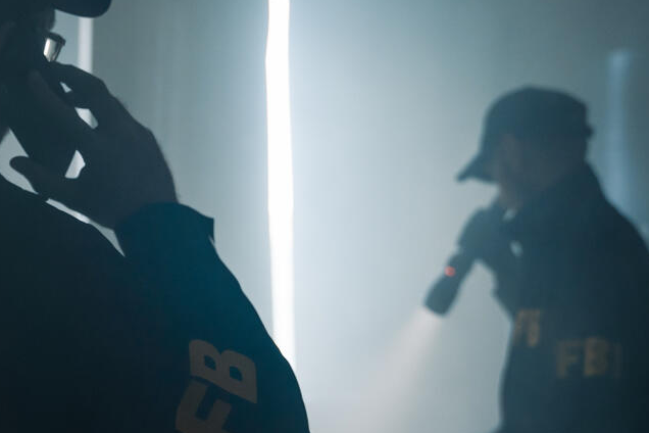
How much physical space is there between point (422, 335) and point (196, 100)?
4.09 feet

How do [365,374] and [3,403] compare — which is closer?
[3,403]

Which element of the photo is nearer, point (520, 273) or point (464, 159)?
point (520, 273)

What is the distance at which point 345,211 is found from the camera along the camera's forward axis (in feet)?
13.3

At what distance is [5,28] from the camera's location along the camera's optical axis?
935 millimetres

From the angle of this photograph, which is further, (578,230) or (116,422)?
(578,230)

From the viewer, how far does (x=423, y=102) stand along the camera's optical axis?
4.23 metres

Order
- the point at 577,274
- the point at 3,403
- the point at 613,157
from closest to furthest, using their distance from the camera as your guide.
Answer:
the point at 3,403
the point at 577,274
the point at 613,157

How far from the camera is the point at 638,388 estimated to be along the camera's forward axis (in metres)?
2.25

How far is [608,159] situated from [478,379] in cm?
86

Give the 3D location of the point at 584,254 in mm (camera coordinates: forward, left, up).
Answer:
(2311, -473, -73)

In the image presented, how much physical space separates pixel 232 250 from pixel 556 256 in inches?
47.8

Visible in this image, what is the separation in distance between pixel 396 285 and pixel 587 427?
1.91 metres

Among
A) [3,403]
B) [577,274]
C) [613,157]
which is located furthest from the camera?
[613,157]

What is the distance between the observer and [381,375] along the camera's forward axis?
4093 mm

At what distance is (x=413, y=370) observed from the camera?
13.6 ft

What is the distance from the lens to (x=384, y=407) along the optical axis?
13.5 feet

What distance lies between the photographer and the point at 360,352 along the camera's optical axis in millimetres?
4038

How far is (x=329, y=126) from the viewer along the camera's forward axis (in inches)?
159

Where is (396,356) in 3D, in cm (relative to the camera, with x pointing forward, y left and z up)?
(410, -24, -47)

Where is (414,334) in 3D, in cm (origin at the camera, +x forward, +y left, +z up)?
(416, -30, -40)

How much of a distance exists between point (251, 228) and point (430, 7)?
47.1 inches

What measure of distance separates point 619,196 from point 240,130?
122 cm
